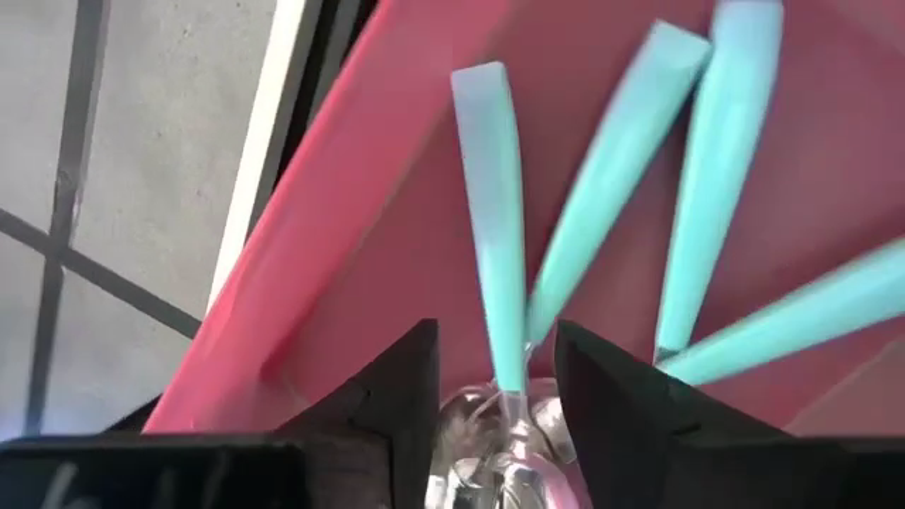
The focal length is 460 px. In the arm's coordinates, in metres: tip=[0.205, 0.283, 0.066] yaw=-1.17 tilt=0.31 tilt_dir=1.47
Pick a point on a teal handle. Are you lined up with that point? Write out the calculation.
Teal handle: at (489, 212)
Spot straight below the gripper: (528, 284)
Gap right in the image: about -0.013 m
Gap up in the image: about 0.025 m
Image right, in the arm's axes = (cos(yaw), sin(yaw)) = (cos(-1.17), sin(-1.17)) = (0.390, -0.921)
Image up, in the arm's axes = (-sin(yaw), cos(yaw)) = (0.921, 0.390)
Move = gap right * image right + gap up * image up = -0.013 * (0.390, -0.921) + 0.025 * (0.921, 0.390) = (0.018, 0.022) m
Goal = tip + move = (0.205, 0.283) + (0.018, 0.022) = (0.223, 0.305) m
Length of the move = sqrt(0.018^2 + 0.022^2) = 0.028 m
Lined up (within 0.02 m)? 0.028 >= 0.02, so no
